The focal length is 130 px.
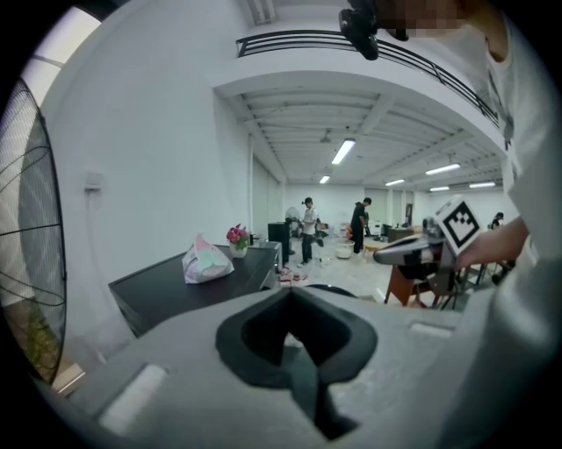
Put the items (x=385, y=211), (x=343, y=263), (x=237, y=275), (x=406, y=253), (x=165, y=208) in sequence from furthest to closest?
(x=385, y=211) → (x=343, y=263) → (x=165, y=208) → (x=237, y=275) → (x=406, y=253)

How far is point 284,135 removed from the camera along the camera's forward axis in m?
2.391

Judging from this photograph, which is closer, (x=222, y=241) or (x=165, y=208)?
(x=165, y=208)

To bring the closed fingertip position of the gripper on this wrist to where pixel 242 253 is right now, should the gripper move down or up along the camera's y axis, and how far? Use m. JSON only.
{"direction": "down", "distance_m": 0.090}

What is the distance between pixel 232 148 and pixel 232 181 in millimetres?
446

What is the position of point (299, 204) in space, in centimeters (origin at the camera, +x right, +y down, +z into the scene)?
(54.7, -66.5, 485.8)

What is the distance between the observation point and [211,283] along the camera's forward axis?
0.359 m

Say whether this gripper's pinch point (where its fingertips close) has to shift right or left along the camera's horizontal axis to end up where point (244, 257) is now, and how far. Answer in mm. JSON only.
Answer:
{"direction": "left", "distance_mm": 194}

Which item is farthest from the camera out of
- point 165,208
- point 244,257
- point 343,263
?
point 343,263

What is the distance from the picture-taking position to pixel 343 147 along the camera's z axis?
85.29 inches

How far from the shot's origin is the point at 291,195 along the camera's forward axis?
488.4 centimetres

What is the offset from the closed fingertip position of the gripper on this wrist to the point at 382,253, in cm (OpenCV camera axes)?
(17.0, 0.4, 9.4)

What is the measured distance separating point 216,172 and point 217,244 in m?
0.760

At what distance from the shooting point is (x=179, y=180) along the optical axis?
804 mm

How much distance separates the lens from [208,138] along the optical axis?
105.0cm

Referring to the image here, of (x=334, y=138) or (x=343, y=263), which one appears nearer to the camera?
(x=334, y=138)

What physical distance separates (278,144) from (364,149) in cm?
204.3

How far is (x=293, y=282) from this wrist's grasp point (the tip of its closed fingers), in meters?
1.198

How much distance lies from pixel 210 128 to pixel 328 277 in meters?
2.843

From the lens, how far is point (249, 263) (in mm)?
532

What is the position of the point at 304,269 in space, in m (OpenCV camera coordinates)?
(0.429, 1.018, 2.727)

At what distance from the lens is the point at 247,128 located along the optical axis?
6.107 feet

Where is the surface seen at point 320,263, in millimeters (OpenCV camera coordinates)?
(870, 978, 2996)

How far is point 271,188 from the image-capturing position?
13.939ft

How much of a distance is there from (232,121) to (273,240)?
7.436ft

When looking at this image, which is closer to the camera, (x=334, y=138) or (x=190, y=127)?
(x=190, y=127)

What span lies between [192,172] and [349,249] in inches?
144.39
